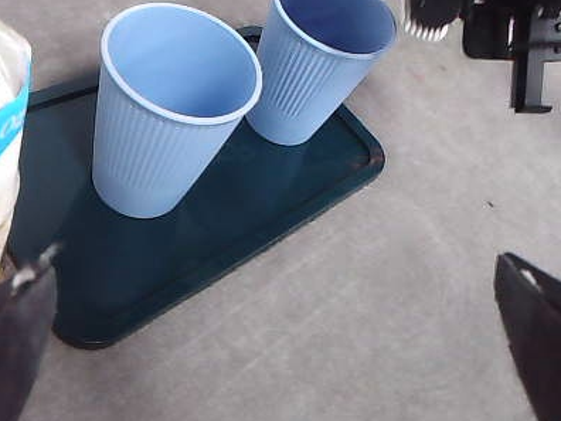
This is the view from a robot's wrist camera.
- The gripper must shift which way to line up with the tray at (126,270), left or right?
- Left.
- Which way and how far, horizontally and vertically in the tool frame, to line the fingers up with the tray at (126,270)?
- 0.086m left, 0.136m down.
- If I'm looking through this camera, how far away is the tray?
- 0.365m.
